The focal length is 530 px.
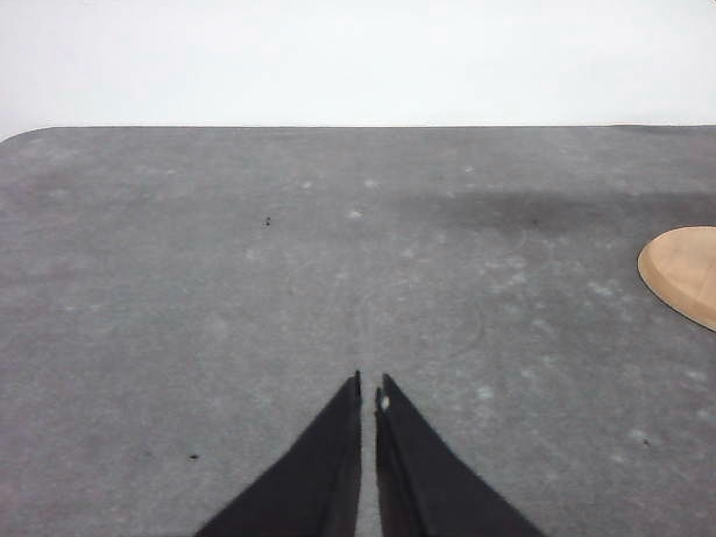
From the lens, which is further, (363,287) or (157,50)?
(157,50)

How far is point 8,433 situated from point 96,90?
0.54 meters

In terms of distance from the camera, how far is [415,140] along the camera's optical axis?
66.1cm

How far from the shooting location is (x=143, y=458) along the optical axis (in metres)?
0.26

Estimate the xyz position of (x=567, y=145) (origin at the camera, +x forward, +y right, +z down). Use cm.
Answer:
(64.8, 25.8, -15.2)

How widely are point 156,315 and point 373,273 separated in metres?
0.15

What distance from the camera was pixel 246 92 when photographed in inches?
26.91

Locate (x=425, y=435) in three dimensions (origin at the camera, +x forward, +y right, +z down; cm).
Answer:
(9.8, 1.2, 3.1)

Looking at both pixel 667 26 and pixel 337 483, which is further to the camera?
pixel 667 26

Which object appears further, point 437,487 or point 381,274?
point 381,274

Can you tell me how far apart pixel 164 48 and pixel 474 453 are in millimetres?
610

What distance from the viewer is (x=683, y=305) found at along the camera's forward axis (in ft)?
1.16

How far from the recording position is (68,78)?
66.7 centimetres

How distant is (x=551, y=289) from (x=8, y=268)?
1.304ft

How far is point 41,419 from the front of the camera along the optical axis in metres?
0.28

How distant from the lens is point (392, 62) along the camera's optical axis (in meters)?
0.67

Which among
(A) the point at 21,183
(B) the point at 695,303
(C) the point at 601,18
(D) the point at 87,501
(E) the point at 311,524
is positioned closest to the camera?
(E) the point at 311,524

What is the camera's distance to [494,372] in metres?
0.30

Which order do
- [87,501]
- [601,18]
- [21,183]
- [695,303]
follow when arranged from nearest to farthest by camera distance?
[87,501]
[695,303]
[21,183]
[601,18]

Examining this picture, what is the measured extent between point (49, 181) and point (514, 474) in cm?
52.1

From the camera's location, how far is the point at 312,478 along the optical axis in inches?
3.28

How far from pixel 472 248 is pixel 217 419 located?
0.24m

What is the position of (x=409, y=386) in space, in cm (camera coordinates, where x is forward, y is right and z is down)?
(29.4, 2.9, 6.6)
